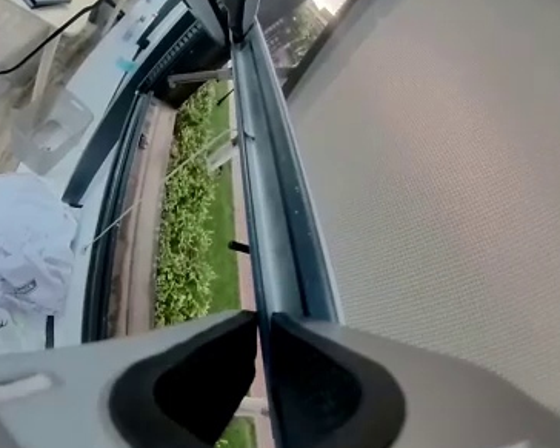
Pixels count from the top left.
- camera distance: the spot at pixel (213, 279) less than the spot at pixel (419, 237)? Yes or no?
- No
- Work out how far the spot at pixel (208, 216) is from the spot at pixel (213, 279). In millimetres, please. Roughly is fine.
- About 1614 mm
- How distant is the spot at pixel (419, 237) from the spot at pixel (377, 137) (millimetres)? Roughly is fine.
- About 176 mm
